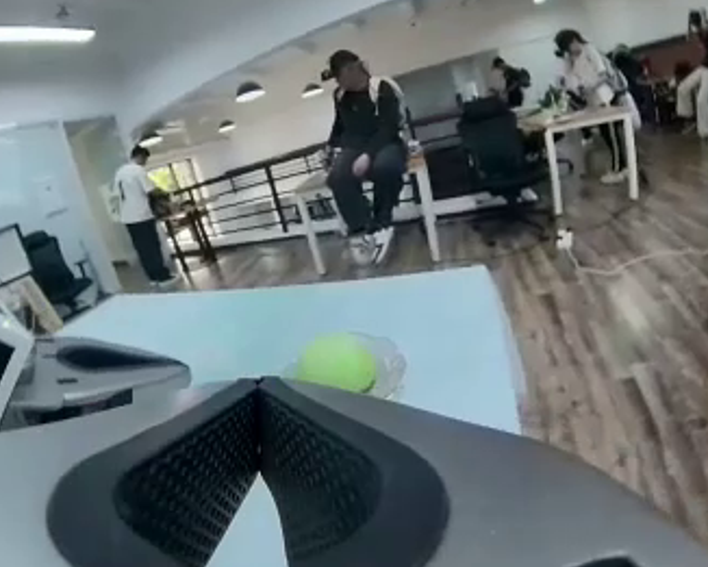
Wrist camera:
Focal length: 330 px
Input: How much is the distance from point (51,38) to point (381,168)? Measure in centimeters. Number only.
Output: 315.4
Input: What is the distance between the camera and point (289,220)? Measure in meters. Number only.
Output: 4.183
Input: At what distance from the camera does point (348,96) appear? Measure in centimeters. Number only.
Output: 203.0
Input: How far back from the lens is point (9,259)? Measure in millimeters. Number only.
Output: 1712
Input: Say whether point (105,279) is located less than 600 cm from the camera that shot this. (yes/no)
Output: yes
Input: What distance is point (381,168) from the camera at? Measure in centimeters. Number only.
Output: 203.4
